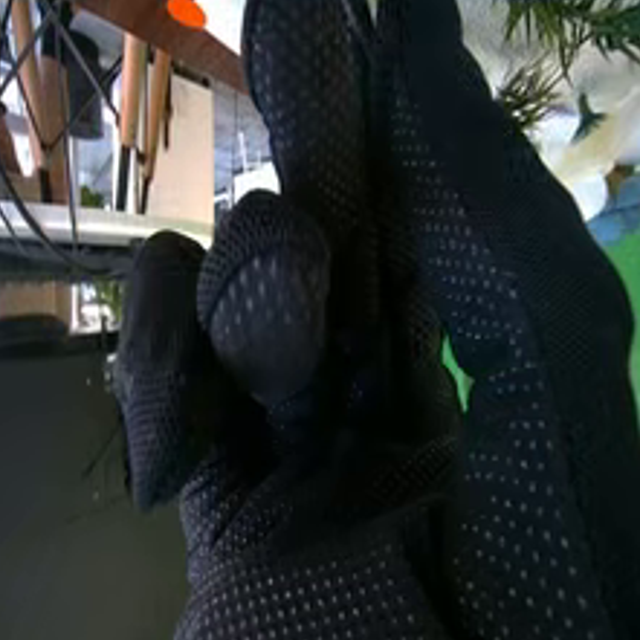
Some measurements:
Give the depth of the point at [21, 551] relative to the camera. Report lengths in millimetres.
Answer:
449 millimetres
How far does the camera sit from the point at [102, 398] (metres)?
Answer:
0.521 metres
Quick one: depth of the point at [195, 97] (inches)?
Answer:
75.5 inches
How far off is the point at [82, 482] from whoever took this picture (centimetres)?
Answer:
50.0 centimetres
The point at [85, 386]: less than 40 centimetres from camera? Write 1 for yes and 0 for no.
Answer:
0
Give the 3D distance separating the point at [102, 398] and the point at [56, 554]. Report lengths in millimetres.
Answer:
135 millimetres
